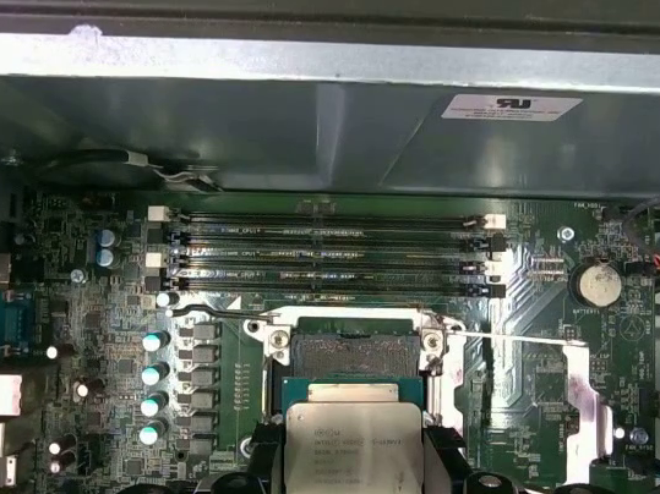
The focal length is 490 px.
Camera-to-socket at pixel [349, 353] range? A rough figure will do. Roughly 22cm from the viewpoint.
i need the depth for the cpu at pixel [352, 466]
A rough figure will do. Around 15cm.
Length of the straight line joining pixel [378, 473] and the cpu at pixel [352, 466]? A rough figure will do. Estimated: 1cm.
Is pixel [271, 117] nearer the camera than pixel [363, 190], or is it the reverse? Pixel [271, 117] is closest.
